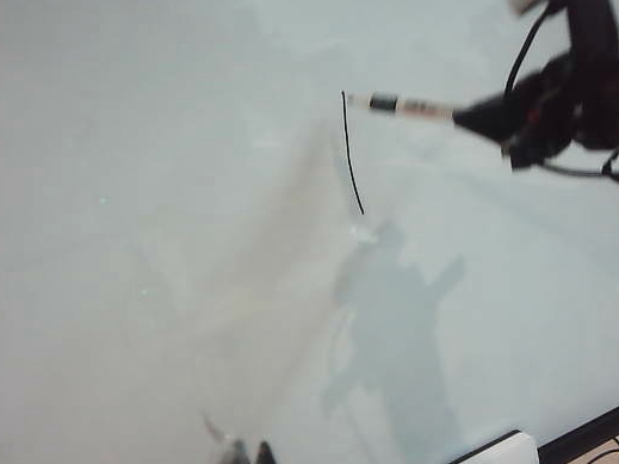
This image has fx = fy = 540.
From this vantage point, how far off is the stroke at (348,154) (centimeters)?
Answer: 56.9 cm
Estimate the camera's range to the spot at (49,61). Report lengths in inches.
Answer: 18.5 in
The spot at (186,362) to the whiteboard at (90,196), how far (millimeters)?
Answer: 193 mm
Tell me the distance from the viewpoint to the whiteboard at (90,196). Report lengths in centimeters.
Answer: 49.9 cm
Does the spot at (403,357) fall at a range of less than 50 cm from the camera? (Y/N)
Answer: N
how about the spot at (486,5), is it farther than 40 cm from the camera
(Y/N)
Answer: Y
